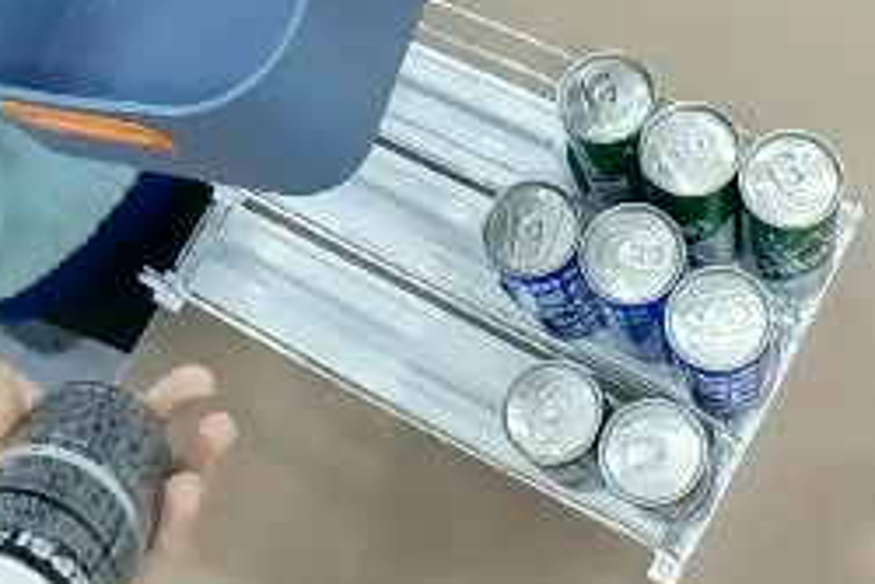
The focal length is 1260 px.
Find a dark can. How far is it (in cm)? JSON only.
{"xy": [691, 145], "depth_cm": 61.9}
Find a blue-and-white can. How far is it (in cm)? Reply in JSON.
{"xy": [635, 250], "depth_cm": 60.6}
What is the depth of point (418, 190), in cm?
79.0
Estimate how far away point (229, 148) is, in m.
0.487
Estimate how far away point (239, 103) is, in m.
0.452
